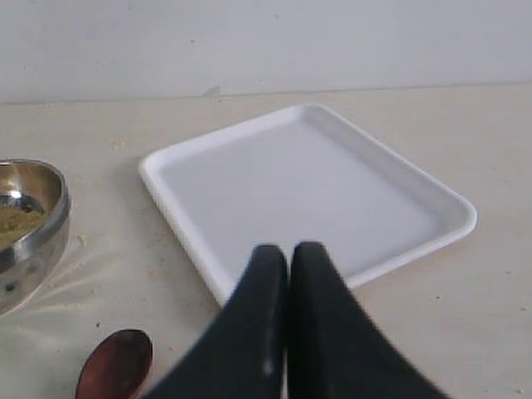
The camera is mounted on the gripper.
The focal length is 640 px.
- required lateral move for the spoon: Left
- Vertical direction from the gripper's centerline to the spoon in wrist view: Down
- claw tip to the white tray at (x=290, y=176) distance: 17 inches
- the spoon depth along approach from the fingertips: 8 inches
